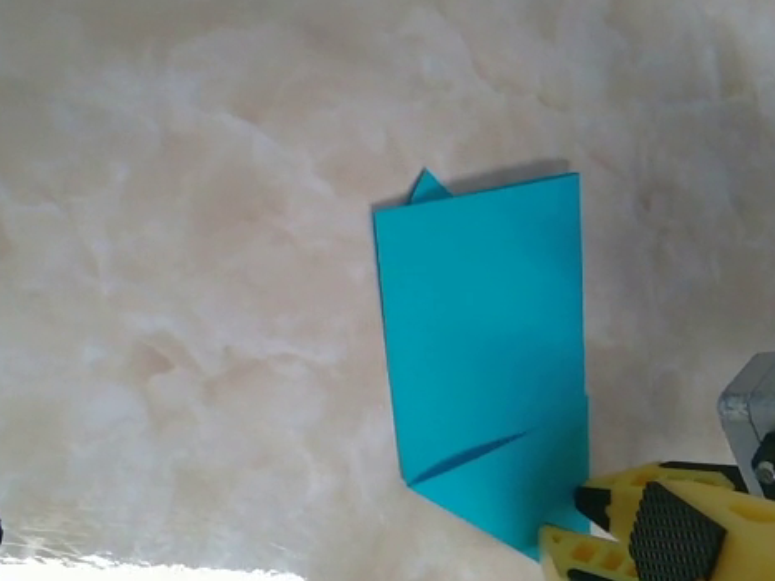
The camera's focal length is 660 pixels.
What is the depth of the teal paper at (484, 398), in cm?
27.0
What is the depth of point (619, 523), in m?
0.277
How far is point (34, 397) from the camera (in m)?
0.178
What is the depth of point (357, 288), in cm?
22.4
